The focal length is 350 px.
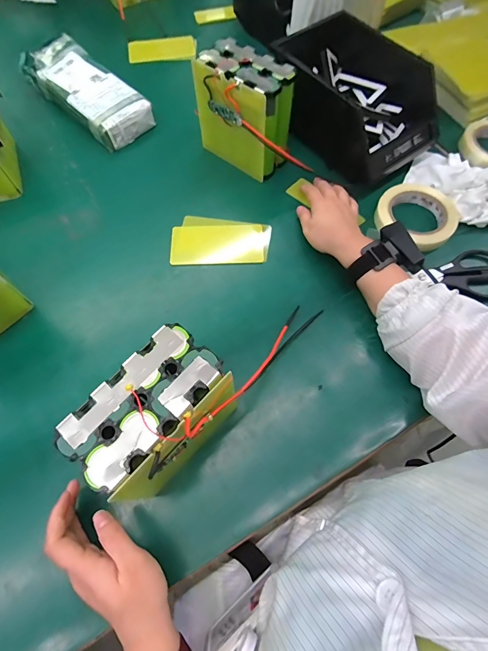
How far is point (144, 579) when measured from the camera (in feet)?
0.994

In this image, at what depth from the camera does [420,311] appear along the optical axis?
1.296 ft

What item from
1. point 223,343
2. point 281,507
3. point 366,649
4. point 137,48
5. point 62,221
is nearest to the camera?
point 366,649

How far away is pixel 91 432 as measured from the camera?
0.278m

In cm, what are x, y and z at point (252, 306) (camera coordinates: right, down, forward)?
(1.2, -2.6, 48.3)

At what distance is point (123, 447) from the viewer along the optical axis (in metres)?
0.273

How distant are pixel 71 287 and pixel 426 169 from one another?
22.94 inches

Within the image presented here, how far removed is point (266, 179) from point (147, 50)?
0.428 metres

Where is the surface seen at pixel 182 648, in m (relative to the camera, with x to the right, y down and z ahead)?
(-0.057, 0.299, 0.322)

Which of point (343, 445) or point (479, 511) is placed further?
point (343, 445)

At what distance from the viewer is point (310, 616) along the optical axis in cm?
24.1

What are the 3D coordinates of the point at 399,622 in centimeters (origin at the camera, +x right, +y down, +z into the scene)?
(8.7, 16.7, 19.6)

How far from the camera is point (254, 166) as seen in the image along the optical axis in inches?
22.01

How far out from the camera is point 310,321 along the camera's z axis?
46.6cm

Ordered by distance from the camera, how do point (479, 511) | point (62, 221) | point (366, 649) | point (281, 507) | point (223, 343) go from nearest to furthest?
point (366, 649) < point (479, 511) < point (281, 507) < point (223, 343) < point (62, 221)

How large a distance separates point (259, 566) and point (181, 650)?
0.125m

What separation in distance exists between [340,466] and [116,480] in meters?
0.248

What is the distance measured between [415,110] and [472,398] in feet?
1.484

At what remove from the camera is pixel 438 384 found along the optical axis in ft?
1.246

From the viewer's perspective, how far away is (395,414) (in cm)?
41.4

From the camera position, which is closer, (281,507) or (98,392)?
(98,392)

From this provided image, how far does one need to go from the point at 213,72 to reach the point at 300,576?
0.578 m

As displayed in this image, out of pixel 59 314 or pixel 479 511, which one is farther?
pixel 59 314
